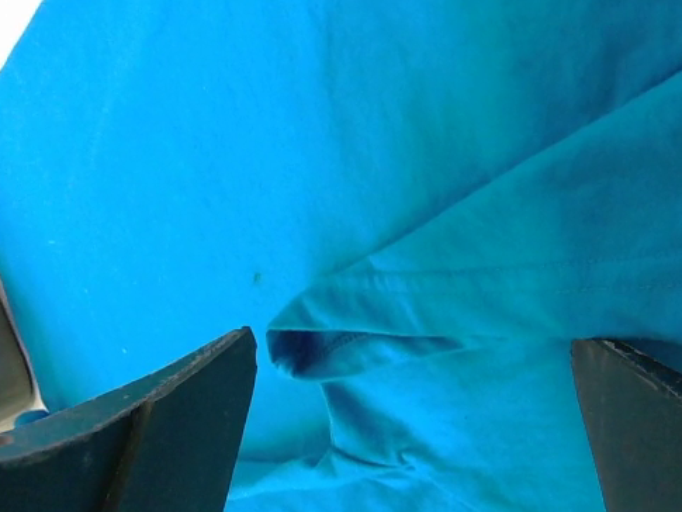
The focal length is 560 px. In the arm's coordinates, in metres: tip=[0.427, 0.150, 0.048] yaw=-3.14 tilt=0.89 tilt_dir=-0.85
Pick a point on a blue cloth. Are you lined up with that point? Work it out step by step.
Blue cloth: pixel (429, 159)
Going straight down, the gripper lands at: (454, 314)
Gap right in the image ~ -0.015 m
Gap up in the image ~ 0.044 m
Image right, in the arm's axes = (cos(yaw), sin(yaw)) = (cos(-3.14), sin(-3.14)) = (-1.000, -0.002)
Image up, in the arm's axes = (-sin(yaw), cos(yaw)) = (0.002, -1.000)
Move = gap right * image right + gap up * image up = -0.015 * (-1.000, -0.002) + 0.044 * (0.002, -1.000) = (0.015, -0.044) m
New position = tip + move = (0.427, 0.150) + (0.015, -0.044) = (0.442, 0.106) m
Distance to move = sqrt(0.015**2 + (-0.044)**2) = 0.046 m
Lined up (within 0.02 m)? 0.046 >= 0.02, so no
